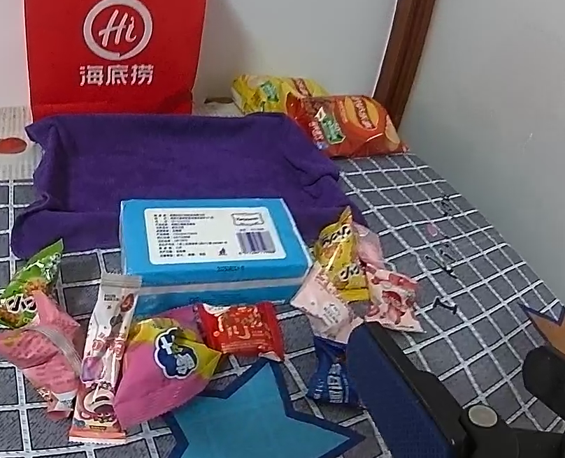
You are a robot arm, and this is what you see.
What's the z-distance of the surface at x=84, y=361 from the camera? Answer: Roughly 0.242 meters.
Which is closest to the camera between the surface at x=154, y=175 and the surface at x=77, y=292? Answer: The surface at x=77, y=292.
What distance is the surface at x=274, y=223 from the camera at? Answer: Roughly 0.389 meters.
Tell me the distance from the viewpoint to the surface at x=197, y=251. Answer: Roughly 0.341 meters.
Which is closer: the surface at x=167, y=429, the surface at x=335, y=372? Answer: The surface at x=167, y=429.
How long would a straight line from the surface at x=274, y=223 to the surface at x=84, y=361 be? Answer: Roughly 0.207 meters.
